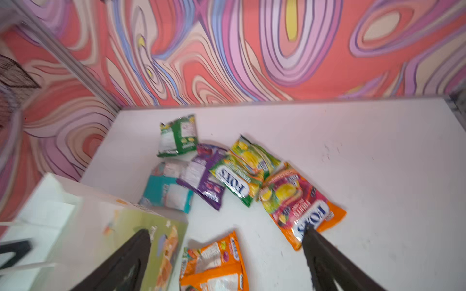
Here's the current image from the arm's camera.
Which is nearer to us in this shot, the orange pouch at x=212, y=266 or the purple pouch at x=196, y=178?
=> the orange pouch
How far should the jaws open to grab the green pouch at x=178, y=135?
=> 12.0 cm
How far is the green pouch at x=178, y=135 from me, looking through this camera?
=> 54.5 cm
